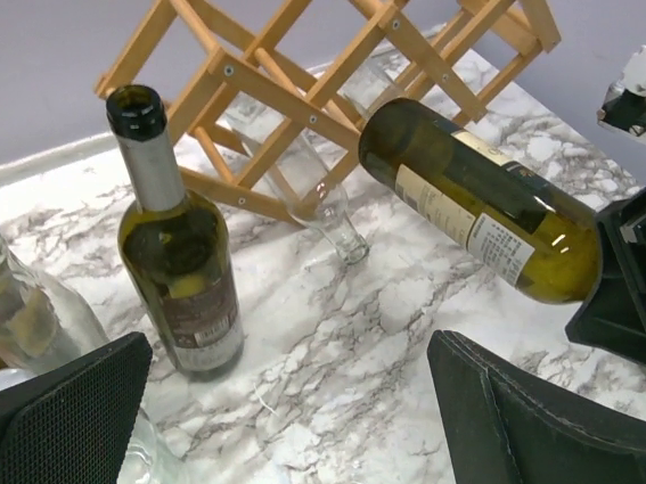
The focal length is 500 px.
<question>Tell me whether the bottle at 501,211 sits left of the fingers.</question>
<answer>no</answer>
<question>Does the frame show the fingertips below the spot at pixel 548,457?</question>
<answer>no</answer>
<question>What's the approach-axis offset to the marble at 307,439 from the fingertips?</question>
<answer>around 9.4 centimetres</answer>
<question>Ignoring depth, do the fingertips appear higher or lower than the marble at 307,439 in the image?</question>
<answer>higher</answer>
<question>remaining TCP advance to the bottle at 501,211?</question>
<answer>around 17.2 centimetres</answer>
